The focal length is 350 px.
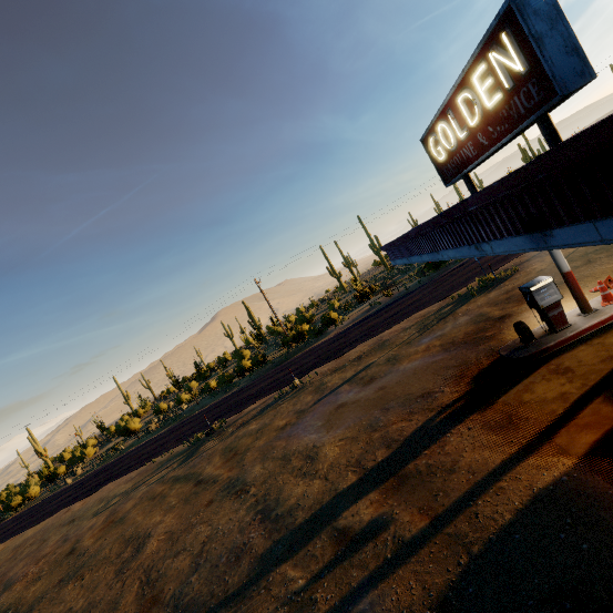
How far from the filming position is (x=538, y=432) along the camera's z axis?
715 cm

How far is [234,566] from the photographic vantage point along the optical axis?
8.52m

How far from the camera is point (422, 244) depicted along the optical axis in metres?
7.48

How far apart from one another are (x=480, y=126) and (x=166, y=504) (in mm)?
17219

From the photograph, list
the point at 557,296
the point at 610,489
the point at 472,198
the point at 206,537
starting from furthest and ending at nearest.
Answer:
1. the point at 206,537
2. the point at 557,296
3. the point at 610,489
4. the point at 472,198

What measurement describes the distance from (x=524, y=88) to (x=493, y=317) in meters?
10.3

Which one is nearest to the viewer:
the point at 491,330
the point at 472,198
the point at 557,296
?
the point at 472,198

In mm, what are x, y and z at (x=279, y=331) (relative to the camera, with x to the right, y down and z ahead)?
(-4356, 4180, 57692)

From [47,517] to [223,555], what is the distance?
25.2 meters

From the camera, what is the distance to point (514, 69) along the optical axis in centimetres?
538

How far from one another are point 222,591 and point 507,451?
6.89 m

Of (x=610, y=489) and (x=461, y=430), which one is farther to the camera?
(x=461, y=430)

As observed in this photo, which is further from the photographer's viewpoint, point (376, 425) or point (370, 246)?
point (370, 246)

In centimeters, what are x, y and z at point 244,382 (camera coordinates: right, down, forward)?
(-586, 722, 3346)

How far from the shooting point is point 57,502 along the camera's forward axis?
29278 millimetres

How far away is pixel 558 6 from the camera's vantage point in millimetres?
4656

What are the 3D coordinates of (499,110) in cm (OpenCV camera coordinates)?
(339, -345, 622)

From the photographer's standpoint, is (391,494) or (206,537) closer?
(391,494)

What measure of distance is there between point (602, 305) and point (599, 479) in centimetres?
657

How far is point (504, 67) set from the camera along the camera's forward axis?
5544 millimetres

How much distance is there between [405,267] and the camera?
1888 inches

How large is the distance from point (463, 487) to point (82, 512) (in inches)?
945

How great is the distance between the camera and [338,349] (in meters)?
23.7
